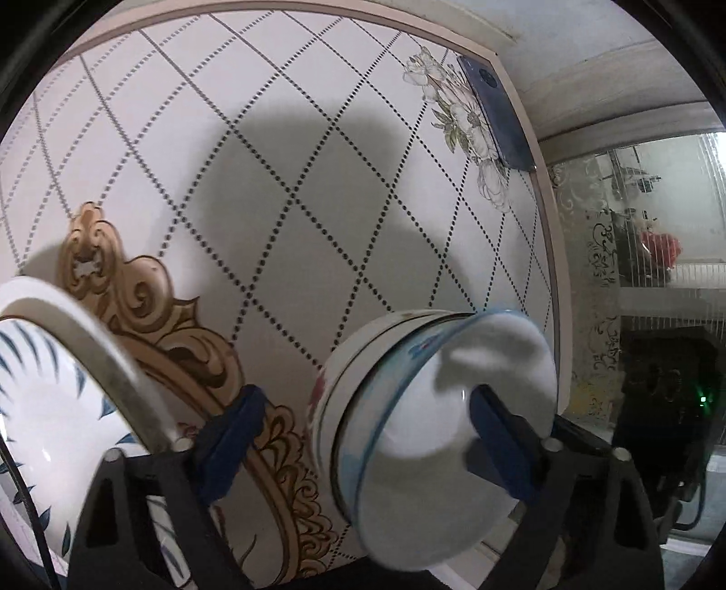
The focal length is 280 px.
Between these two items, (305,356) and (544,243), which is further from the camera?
(544,243)

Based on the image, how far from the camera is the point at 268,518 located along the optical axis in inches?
5.69

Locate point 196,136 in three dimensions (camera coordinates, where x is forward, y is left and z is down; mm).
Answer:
(122, 102, -104)

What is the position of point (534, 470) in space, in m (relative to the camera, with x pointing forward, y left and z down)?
(0.061, -0.050, 0.048)

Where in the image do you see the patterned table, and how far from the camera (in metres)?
(317, 159), 0.156 metres

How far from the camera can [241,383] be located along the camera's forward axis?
0.463 ft

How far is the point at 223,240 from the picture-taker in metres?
0.135

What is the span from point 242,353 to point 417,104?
234 mm

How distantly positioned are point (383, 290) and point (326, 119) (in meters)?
0.126

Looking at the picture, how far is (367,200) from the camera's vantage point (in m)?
0.172

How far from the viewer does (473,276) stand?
215mm

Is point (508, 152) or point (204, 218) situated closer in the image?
point (204, 218)

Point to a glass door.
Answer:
(635,226)

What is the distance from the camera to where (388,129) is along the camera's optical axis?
0.178 meters

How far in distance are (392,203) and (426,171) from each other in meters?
0.045

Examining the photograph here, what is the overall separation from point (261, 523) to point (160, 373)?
12.4 centimetres

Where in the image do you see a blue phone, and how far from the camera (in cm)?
[499,113], 23.4 cm

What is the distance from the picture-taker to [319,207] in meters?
0.159

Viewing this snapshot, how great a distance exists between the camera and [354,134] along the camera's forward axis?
0.166 meters
